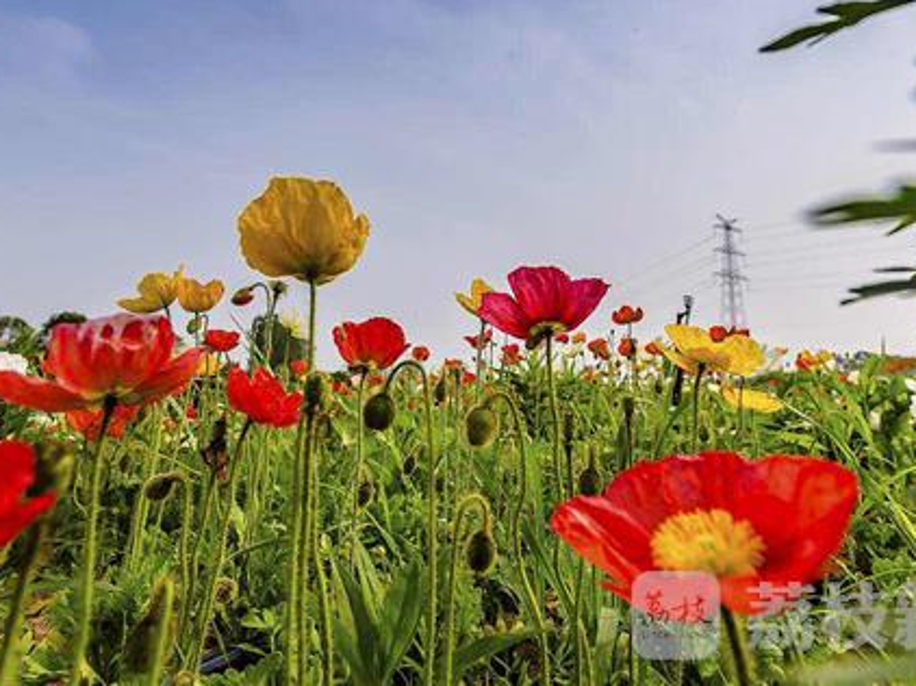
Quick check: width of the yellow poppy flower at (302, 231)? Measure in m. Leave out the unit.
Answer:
0.064
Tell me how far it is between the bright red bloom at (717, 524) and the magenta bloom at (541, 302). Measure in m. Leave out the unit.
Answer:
0.298
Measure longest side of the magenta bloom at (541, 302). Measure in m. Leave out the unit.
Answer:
0.073
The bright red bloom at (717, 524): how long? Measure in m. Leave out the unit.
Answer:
0.086
